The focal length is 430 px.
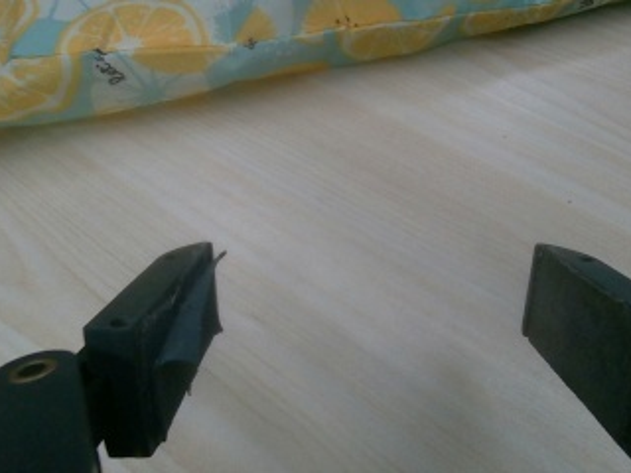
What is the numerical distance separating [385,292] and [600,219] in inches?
3.25

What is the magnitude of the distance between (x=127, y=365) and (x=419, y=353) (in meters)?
0.089

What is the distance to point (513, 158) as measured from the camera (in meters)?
0.161

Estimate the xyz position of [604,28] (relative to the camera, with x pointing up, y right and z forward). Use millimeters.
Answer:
(98, 136, 195)

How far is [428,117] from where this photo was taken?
0.566 ft

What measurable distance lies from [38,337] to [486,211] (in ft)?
0.503

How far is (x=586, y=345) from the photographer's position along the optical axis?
7.6cm

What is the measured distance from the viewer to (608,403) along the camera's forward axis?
0.071 metres

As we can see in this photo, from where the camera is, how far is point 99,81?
156 millimetres

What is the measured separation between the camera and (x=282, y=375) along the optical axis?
127 millimetres

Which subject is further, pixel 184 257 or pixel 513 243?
pixel 513 243

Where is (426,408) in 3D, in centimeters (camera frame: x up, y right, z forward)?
(-4.9, 3.2, 12.1)

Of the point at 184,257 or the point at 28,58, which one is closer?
the point at 184,257

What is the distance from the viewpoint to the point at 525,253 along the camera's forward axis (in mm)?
143

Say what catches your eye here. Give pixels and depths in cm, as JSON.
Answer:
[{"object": "bag", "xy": [158, 50], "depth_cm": 15.5}]

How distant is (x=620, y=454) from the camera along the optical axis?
0.113 m

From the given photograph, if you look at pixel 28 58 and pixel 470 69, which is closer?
pixel 28 58
